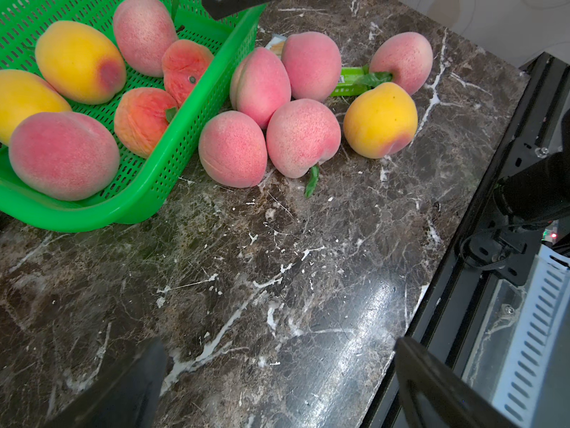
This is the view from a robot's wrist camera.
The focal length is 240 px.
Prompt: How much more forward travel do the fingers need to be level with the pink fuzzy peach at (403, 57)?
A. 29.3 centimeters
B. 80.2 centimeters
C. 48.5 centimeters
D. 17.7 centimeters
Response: A

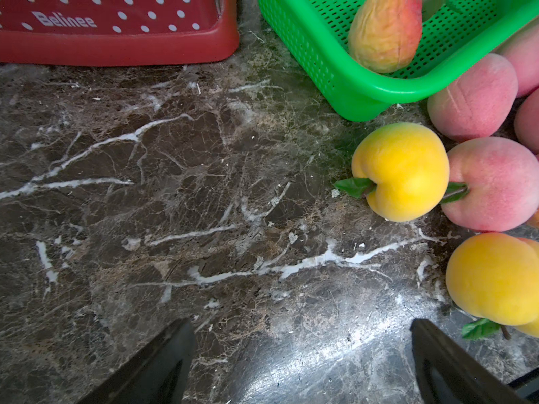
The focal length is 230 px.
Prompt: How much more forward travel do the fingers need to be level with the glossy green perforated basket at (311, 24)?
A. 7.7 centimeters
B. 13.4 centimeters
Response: B

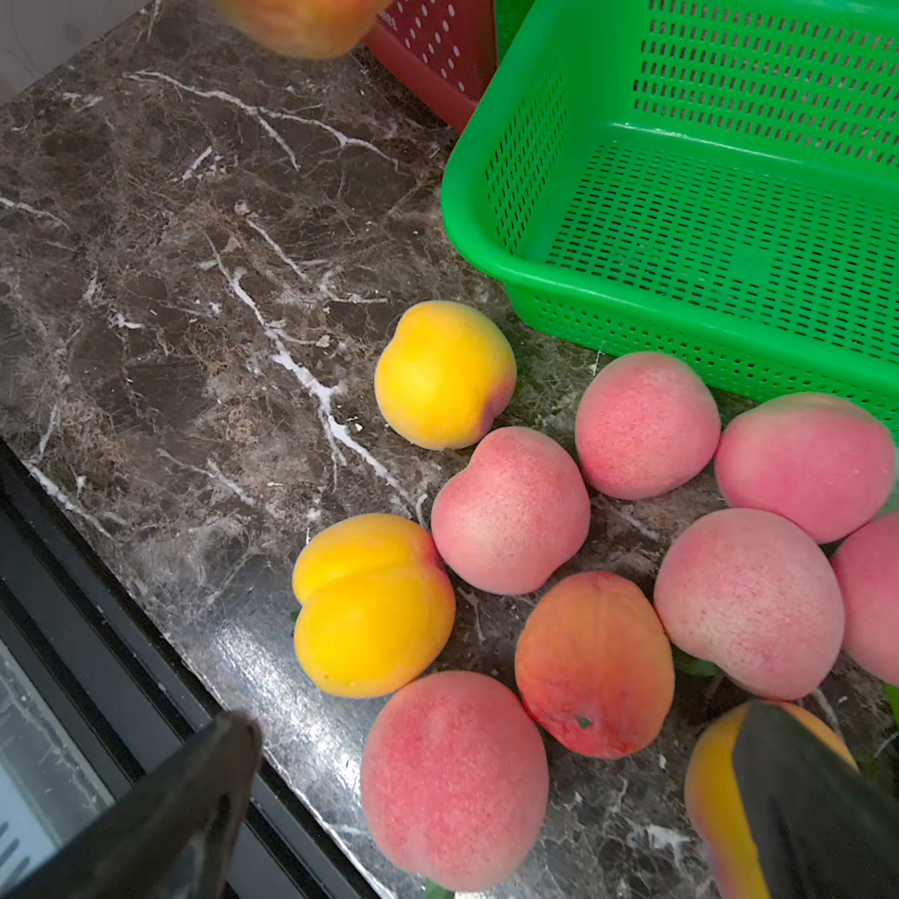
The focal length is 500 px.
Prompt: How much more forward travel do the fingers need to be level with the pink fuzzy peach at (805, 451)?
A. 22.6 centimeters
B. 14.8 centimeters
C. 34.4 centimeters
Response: B

